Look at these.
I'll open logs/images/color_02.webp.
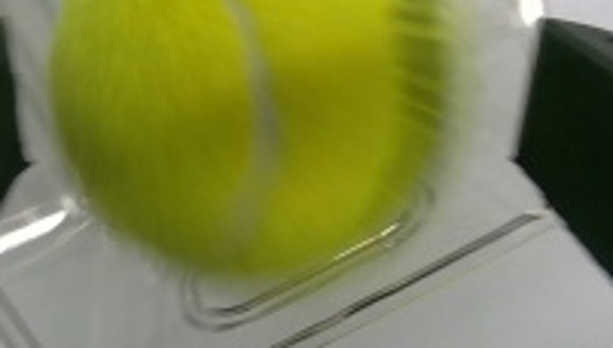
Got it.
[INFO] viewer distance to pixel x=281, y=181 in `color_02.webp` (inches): 3.8
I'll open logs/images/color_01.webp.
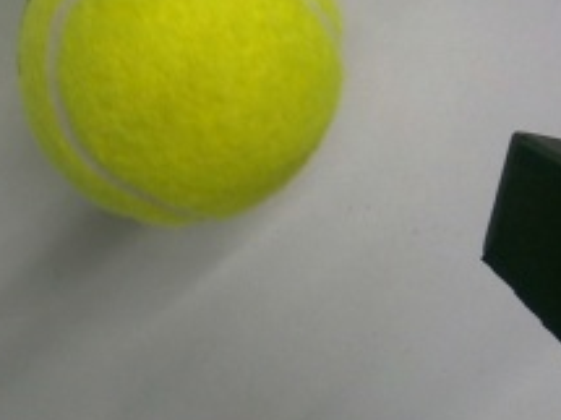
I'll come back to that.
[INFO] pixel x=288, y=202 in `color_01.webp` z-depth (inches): 6.6
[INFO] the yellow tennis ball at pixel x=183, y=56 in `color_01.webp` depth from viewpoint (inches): 3.6
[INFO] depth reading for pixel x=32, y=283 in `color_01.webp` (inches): 5.7
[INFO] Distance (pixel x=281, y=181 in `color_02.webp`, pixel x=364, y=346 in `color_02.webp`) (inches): 5.2
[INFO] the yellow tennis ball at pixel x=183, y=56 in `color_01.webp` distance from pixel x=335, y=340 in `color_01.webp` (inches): 4.6
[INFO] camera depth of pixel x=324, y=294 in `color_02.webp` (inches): 8.2
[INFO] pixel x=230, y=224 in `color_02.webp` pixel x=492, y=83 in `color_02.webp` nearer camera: pixel x=230, y=224 in `color_02.webp`
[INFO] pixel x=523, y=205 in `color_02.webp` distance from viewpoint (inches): 8.3
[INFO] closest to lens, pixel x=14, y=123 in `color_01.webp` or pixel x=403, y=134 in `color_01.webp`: pixel x=14, y=123 in `color_01.webp`
